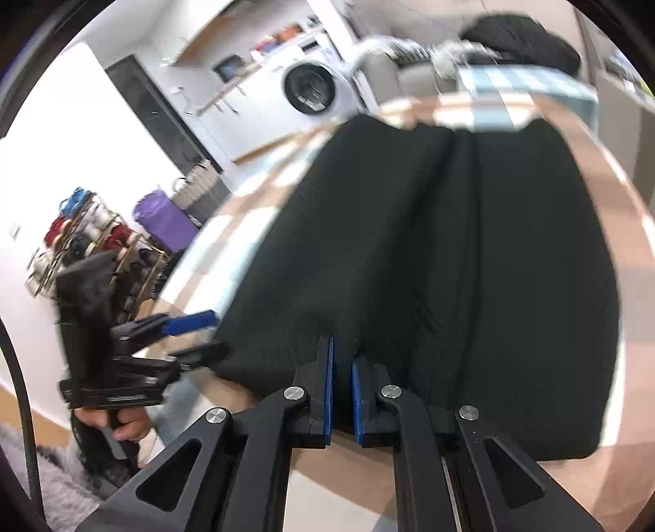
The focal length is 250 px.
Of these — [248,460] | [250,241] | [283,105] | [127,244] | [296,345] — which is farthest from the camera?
[283,105]

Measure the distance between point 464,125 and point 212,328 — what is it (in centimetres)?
43.5

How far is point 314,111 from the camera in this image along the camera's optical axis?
172.3 centimetres

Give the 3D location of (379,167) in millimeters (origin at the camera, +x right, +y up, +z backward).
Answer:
(42, 116, -230)

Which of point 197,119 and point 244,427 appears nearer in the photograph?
point 244,427

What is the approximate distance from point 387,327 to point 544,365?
98mm

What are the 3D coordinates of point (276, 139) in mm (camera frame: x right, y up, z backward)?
(-644, 1509, -2261)

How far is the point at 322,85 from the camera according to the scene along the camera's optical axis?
5.001 feet

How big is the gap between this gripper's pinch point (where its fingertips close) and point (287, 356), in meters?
0.052

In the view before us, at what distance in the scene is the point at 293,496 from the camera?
0.113m

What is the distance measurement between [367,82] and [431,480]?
1860 millimetres

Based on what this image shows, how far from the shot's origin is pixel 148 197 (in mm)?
1233

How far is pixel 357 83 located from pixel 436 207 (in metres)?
1.858

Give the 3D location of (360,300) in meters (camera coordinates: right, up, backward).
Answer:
(0.013, -0.010, -0.143)

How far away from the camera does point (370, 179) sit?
0.223m

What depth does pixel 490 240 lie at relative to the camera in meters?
0.159

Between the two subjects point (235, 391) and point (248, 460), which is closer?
point (248, 460)

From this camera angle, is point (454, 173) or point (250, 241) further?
point (250, 241)

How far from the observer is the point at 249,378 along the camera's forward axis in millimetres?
170

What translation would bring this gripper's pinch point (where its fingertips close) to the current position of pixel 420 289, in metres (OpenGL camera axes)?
(0.052, 0.032, -0.026)

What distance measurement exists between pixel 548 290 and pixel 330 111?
217.7 centimetres

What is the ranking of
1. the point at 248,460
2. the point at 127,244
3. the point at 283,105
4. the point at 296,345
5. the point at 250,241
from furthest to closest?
the point at 283,105, the point at 127,244, the point at 250,241, the point at 296,345, the point at 248,460

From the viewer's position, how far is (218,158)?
2626 mm

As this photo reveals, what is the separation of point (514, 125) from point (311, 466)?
1.479ft

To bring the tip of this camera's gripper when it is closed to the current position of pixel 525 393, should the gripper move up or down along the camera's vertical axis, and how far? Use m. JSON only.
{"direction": "down", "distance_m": 0.022}

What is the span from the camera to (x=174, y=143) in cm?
229.8

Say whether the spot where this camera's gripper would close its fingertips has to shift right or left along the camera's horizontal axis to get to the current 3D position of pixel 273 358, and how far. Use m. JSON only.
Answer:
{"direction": "left", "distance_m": 0.047}
